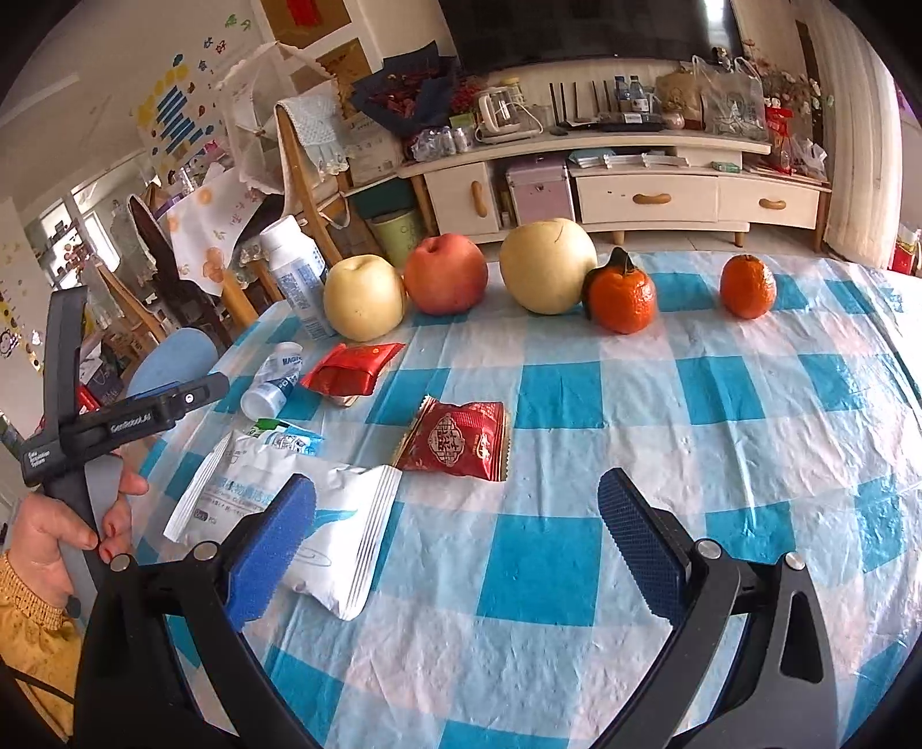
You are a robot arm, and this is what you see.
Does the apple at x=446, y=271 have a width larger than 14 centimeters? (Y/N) N.
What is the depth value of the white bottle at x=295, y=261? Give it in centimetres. ~30.2 centimeters.
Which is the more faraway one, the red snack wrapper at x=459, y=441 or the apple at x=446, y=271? The apple.
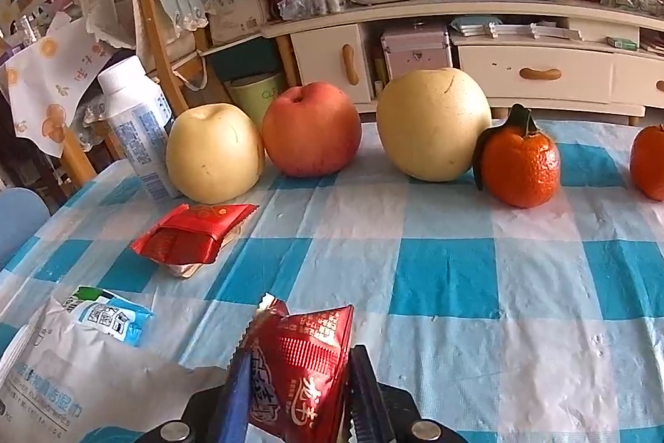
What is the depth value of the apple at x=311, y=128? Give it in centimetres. ~26.1 centimeters.
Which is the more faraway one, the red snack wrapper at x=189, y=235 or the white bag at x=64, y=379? The red snack wrapper.
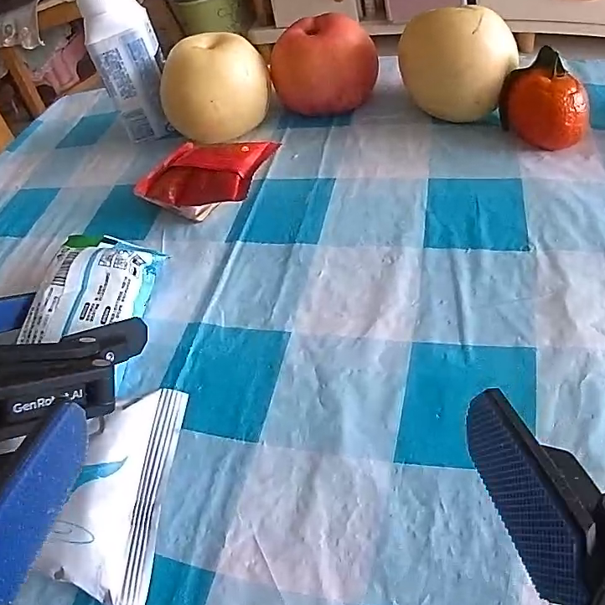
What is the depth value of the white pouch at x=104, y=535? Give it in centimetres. ~16.6 centimeters.
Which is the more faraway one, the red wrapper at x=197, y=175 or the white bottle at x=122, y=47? The white bottle.
